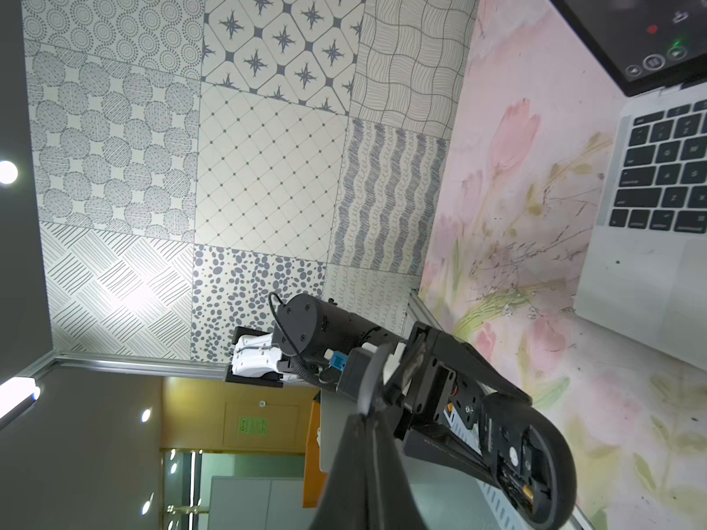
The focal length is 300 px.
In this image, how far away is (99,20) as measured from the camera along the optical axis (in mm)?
615

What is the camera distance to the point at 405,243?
82.6cm

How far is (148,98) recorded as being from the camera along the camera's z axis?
0.659 meters

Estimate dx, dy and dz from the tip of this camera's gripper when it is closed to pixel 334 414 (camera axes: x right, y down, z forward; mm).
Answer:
(-55, 349, 766)

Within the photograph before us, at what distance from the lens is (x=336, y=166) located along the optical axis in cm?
74.5

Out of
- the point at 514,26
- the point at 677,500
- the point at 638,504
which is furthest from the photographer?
the point at 514,26

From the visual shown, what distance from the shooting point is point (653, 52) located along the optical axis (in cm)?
24.2

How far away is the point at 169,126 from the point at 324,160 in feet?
1.158

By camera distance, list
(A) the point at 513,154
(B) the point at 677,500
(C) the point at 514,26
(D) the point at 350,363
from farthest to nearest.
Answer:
1. (C) the point at 514,26
2. (A) the point at 513,154
3. (B) the point at 677,500
4. (D) the point at 350,363

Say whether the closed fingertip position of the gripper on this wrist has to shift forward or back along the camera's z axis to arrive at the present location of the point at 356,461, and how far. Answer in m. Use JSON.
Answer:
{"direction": "back", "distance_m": 0.021}

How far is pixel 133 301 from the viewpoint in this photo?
30.80 inches

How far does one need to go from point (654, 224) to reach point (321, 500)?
347 mm

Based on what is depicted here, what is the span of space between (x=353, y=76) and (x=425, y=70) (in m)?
0.177

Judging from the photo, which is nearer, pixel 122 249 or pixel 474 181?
pixel 474 181

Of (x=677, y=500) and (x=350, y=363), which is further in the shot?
(x=677, y=500)

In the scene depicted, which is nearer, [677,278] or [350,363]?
[350,363]

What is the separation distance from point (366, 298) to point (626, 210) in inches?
25.06

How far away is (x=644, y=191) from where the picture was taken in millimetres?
266

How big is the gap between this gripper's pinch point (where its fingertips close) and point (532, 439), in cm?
15.0

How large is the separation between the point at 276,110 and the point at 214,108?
0.445 ft

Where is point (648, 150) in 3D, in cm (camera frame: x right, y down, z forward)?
(27.6, -9.9, 26.6)

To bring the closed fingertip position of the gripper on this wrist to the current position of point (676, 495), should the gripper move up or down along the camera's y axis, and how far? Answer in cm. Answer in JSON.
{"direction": "down", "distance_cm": 12.2}

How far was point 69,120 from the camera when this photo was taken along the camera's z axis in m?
0.654

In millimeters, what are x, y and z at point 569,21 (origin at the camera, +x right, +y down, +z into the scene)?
(202, -212, 266)

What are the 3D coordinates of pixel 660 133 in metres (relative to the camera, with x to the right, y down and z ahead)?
(0.279, -0.111, 0.258)

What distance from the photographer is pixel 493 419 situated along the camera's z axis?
22.5 centimetres

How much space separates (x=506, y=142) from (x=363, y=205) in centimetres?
37.1
